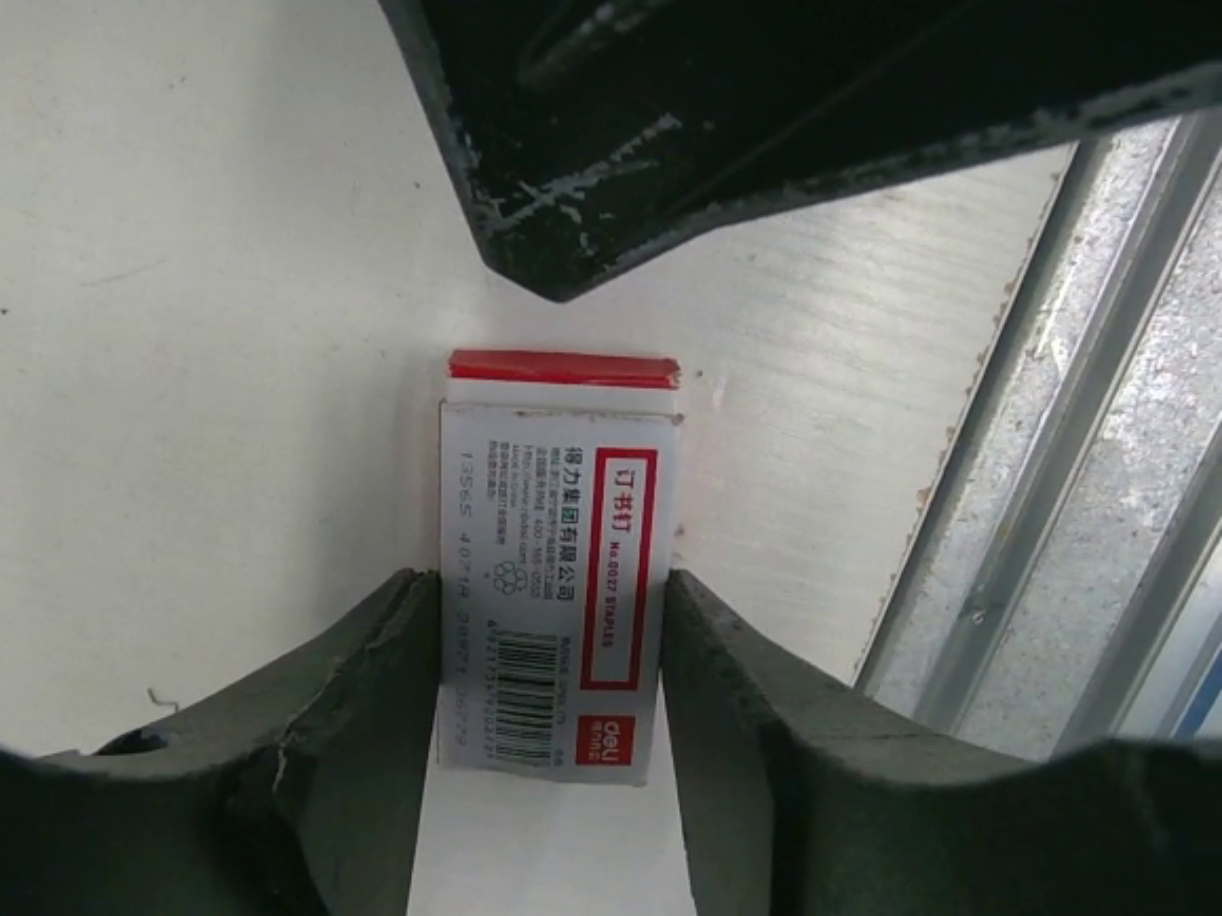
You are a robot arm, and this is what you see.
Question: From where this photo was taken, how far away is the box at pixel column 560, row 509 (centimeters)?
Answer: The camera is 13.4cm from the box at pixel column 560, row 509.

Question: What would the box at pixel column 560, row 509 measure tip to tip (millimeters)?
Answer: I make the box at pixel column 560, row 509 about 73mm.

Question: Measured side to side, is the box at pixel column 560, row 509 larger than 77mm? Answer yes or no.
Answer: No

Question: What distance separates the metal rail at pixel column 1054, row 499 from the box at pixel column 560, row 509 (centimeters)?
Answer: About 9.1cm, straight-line.

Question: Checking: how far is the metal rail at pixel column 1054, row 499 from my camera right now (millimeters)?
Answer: I'd say 149mm.

